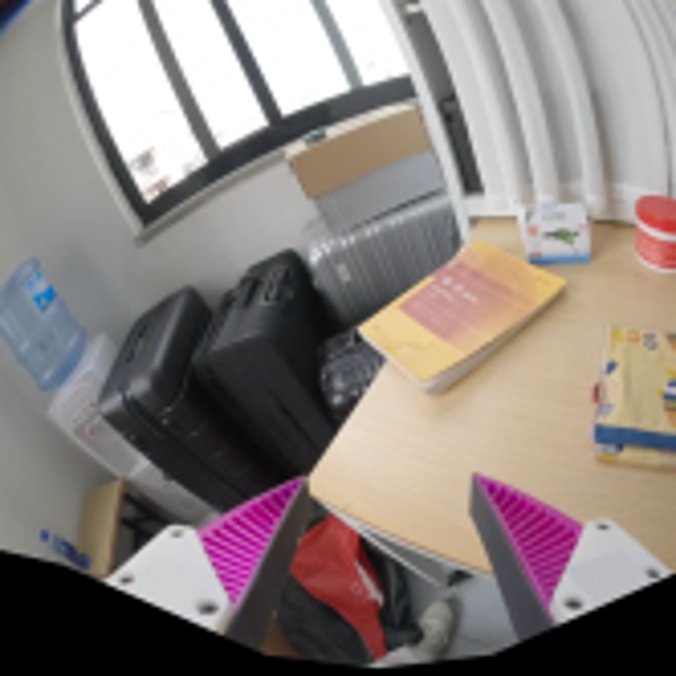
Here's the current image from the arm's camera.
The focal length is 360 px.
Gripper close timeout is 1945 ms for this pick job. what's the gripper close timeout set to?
1945 ms
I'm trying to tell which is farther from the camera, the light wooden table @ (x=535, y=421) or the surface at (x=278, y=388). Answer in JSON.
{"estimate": "surface at (x=278, y=388)"}
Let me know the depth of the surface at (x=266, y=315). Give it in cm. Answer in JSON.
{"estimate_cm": 79.3}
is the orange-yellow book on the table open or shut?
shut
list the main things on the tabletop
orange-yellow book, small white-blue box, red round container, yellow and blue book or box
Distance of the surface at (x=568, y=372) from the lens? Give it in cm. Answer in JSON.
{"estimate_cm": 31.5}
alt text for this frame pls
A gripper with pink ribbed fingers faces a light wooden table, with suitcases and a water dispenser by a window.
